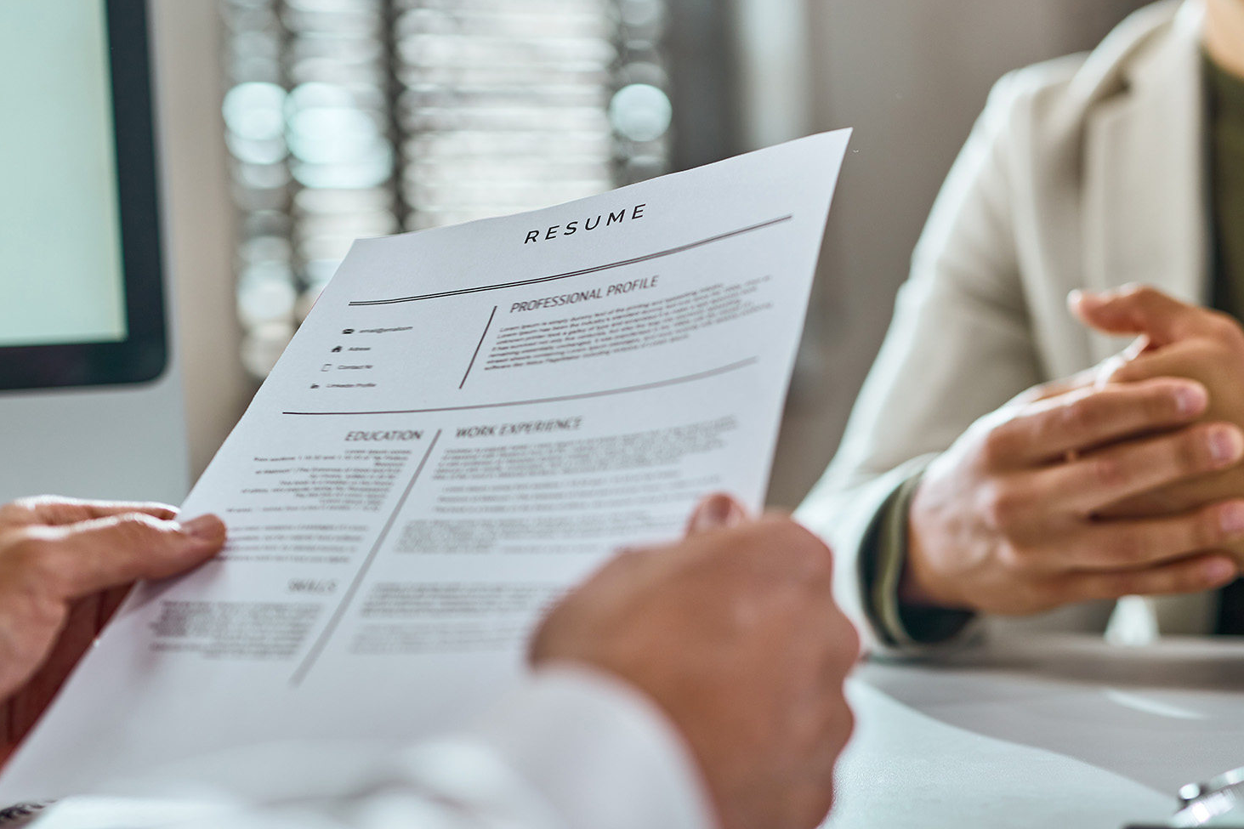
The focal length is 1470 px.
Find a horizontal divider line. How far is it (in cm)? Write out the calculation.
Location: (551, 401)
Endpoints: (280, 414), (760, 359)
Size in pixels = √((760 − 280)² + (414 − 359)²) = 483 px
Real size ≈ 16.5 cm
Depth = focal length × real size / size in pixels = 1470 × 16.5 / 483 = 50.2 cm
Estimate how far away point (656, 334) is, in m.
0.49
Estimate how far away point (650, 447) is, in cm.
46.2
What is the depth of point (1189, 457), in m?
0.70
